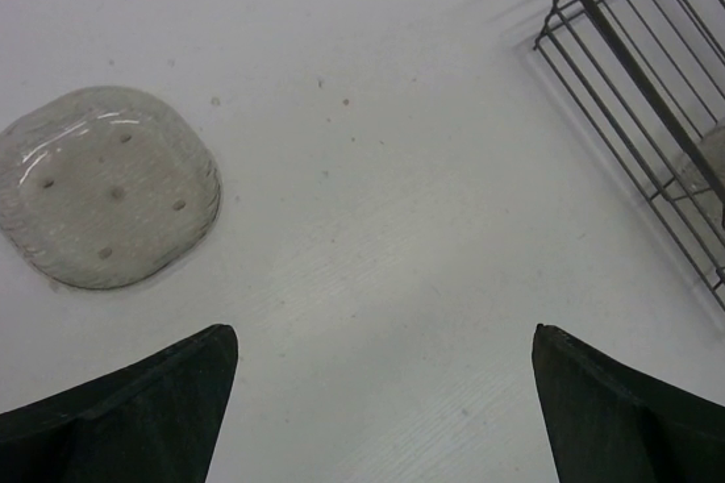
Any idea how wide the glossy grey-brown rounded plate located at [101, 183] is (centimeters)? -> 14.8 cm
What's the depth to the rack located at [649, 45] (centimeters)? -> 55.6 cm
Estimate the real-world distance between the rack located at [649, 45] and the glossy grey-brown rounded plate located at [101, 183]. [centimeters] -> 55.6 cm
